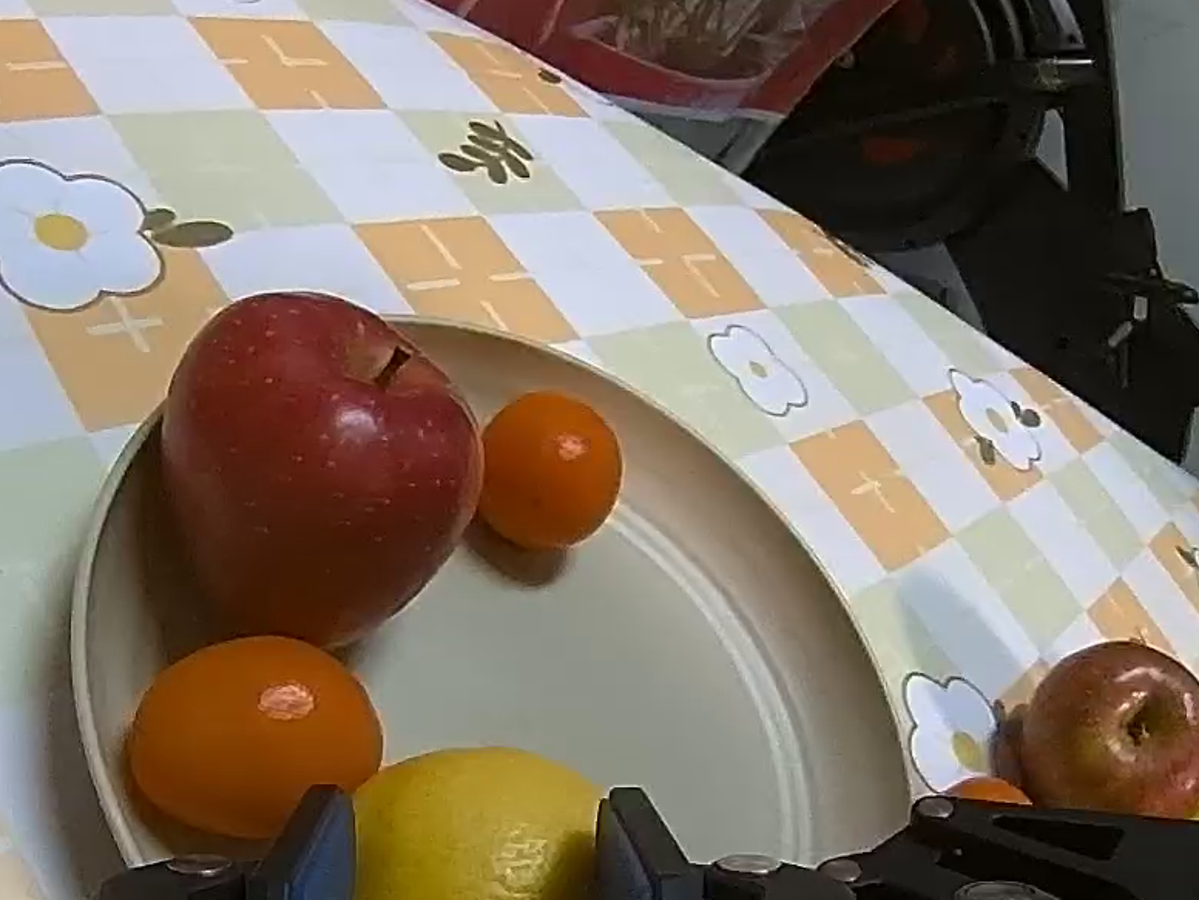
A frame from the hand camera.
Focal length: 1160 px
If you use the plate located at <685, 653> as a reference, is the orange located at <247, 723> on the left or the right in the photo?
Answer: Left
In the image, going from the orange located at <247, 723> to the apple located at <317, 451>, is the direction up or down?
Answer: Up
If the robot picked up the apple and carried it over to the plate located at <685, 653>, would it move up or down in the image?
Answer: Down
